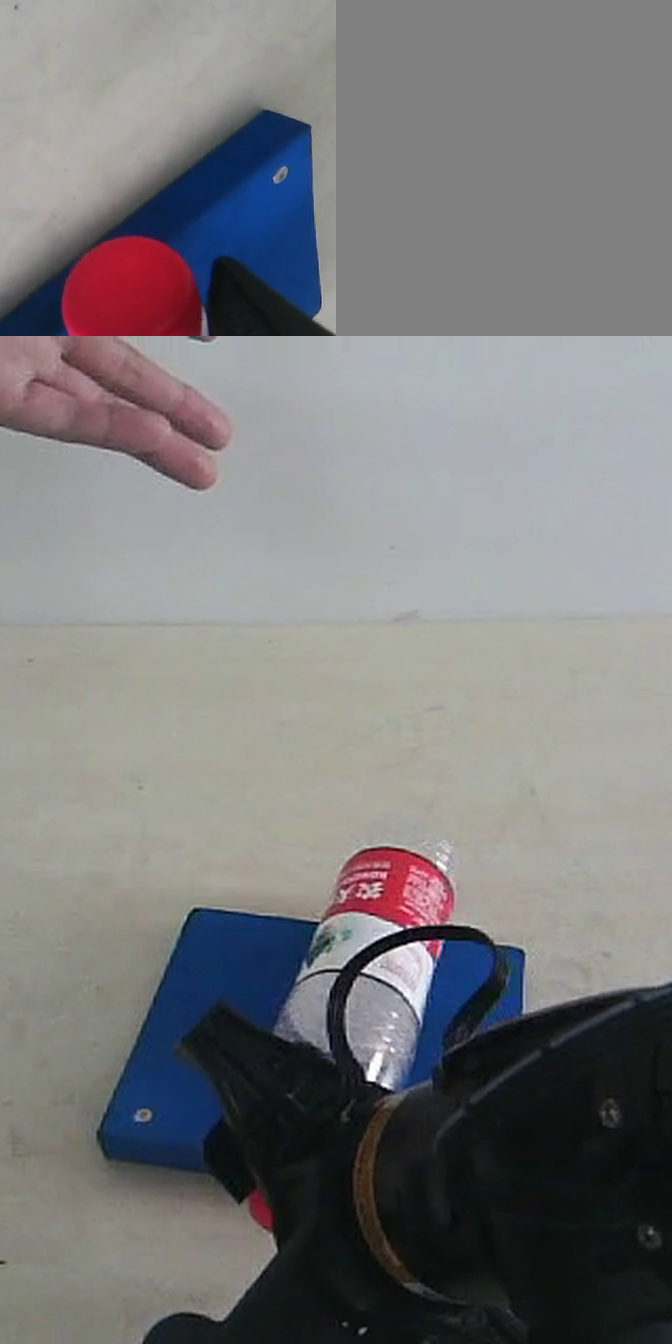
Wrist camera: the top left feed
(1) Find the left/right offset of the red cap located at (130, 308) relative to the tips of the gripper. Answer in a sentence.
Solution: The TCP must translate sideways to align with the red cap located at (130, 308), by 0.5 cm right.
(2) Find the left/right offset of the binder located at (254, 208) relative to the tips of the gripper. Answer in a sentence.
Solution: The TCP must translate sideways to align with the binder located at (254, 208), by 6.0 cm right.
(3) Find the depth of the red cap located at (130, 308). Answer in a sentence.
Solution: From the viewpoint of this photo, the red cap located at (130, 308) is 10.3 cm away.
